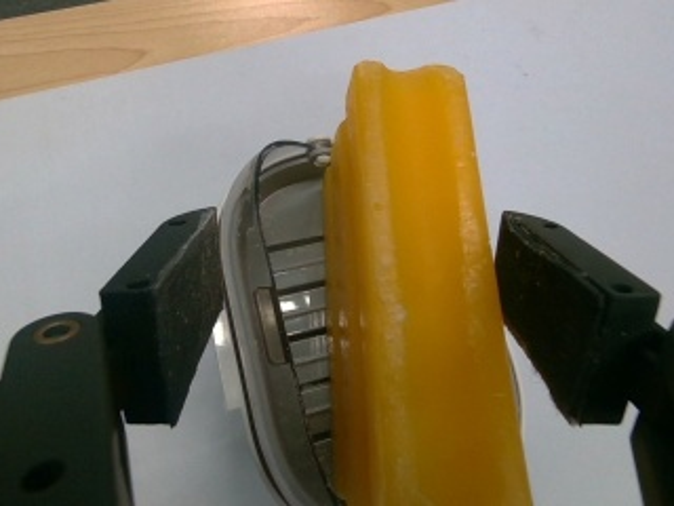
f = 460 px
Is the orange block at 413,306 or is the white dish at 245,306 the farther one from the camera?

the white dish

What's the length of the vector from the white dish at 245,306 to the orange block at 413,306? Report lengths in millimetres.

approx. 65 millimeters

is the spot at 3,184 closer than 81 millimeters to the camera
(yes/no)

no

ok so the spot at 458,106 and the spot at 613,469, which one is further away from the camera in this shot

the spot at 613,469

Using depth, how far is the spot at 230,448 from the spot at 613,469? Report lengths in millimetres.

approx. 155 millimeters

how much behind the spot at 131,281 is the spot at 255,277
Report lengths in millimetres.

approx. 67 millimeters

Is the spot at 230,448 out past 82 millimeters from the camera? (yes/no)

yes

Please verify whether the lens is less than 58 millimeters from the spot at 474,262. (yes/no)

no

